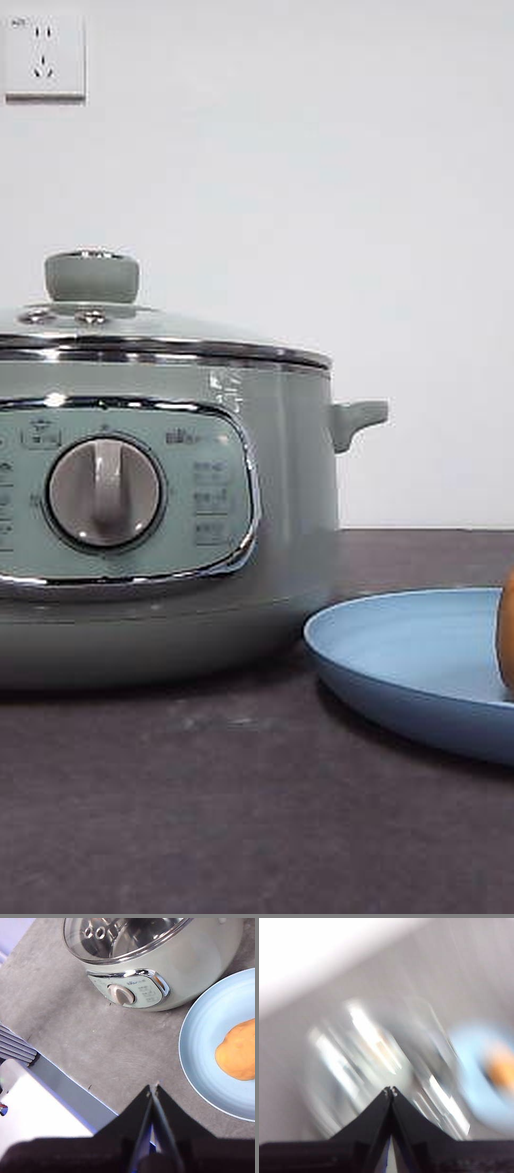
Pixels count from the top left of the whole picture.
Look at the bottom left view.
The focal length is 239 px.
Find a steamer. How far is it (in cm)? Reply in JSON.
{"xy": [192, 961], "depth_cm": 29.4}
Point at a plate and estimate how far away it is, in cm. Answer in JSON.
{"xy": [202, 1035], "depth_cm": 34.0}
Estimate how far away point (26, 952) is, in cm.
68.3
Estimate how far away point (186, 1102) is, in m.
0.319
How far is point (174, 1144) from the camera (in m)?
0.077
